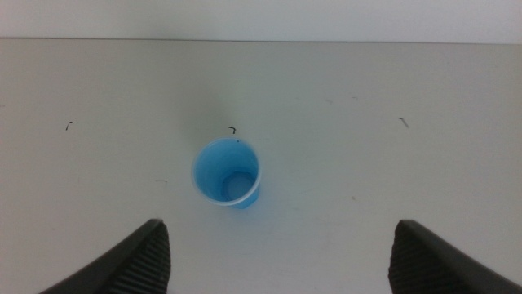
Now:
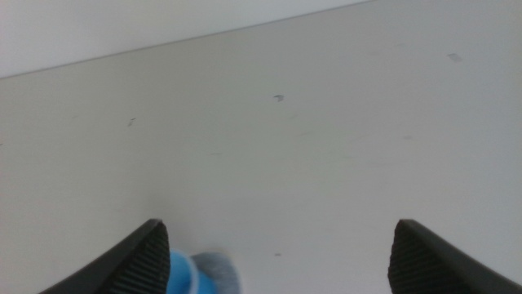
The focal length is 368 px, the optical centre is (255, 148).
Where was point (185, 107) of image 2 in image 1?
[135, 121]
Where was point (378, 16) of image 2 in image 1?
[344, 59]
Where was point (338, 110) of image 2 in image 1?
[293, 157]
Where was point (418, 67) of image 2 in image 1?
[374, 125]
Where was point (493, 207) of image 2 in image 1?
hidden
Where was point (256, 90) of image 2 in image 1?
[213, 117]
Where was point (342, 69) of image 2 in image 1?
[302, 112]
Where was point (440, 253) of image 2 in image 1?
on the gripper
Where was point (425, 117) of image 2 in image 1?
[372, 180]
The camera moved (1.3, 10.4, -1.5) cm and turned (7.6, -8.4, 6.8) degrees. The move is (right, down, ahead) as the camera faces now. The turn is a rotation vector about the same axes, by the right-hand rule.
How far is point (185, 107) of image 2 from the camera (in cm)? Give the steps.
In image 1: (135, 121)
Lens distortion: small
With the camera's turn undone = (135, 121) rotated by (-7.6, 8.4, -6.8) degrees = (193, 181)
Parallax in y = 181 - 107 = 74 px
Pixels from centre = 181 - 148 = 33 px
Depth = (focal length * move down - pixels from centre * move ahead) / parallax = (368 * 10.4 - 33 * (-1.5)) / 74 = (3827.2 - (-49.5)) / 74 = 3876.7 / 74 = 52.4 cm
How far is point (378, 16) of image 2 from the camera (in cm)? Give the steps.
In image 1: (344, 59)
Lens distortion: small
With the camera's turn undone = (344, 59) rotated by (-7.6, 8.4, -6.8) degrees = (392, 93)
Parallax in y = 93 - 16 = 77 px
Pixels from centre = 93 - 148 = -55 px
Depth = (focal length * move down - pixels from centre * move ahead) / parallax = (368 * 10.4 - (-55) * (-1.5)) / 77 = (3827.2 - 82.5) / 77 = 3744.7 / 77 = 48.6 cm
